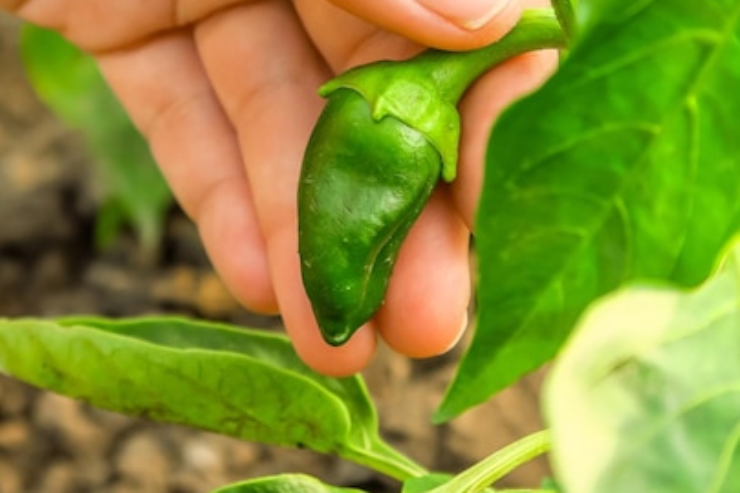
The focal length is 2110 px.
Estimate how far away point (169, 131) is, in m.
0.481
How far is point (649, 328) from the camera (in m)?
0.277
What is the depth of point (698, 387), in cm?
28.1
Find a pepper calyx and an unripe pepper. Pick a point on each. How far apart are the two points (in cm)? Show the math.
Pepper calyx: pixel (407, 103), depth ≈ 34.9 cm
Unripe pepper: pixel (385, 167), depth ≈ 34.6 cm
Gap across the image ≈ 1.1 cm
Depth gap = 34.9 − 34.6 = 0.3 cm
Total distance = √(gap across the image² + depth gap²) = √(1.1² + 0.3²) = 1.1 cm
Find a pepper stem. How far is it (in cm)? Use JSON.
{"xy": [491, 55], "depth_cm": 36.5}
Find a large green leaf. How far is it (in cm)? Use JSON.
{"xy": [673, 103], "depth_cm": 28.8}
